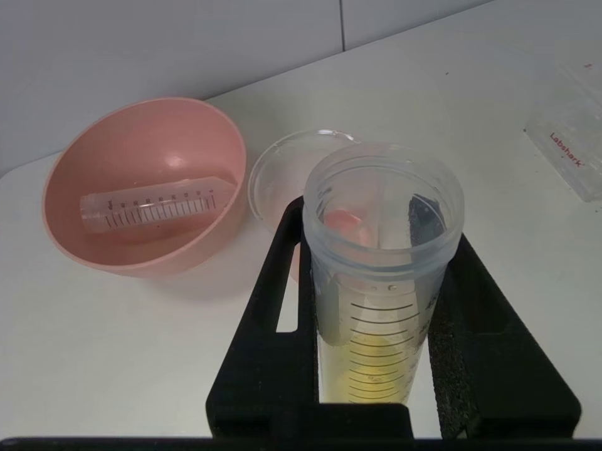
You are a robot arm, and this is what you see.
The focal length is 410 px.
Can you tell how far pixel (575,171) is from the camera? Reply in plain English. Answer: Somewhere near 323 millimeters.
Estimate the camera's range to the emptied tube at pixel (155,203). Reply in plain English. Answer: Looks like 328 millimeters.
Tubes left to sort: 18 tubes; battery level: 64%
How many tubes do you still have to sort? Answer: You still have 18 tubes left to sort.
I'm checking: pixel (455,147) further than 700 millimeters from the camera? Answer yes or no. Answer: No.
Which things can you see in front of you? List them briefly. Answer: Two graduated tubes, pink bowl, clear round dish, clear plastic box
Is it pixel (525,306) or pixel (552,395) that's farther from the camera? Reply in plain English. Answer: It would be pixel (525,306).
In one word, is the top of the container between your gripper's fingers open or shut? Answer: Open
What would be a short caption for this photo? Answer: Gripper holding a graduated plastic tube
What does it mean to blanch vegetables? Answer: Boil them briefly, then chill in ice water
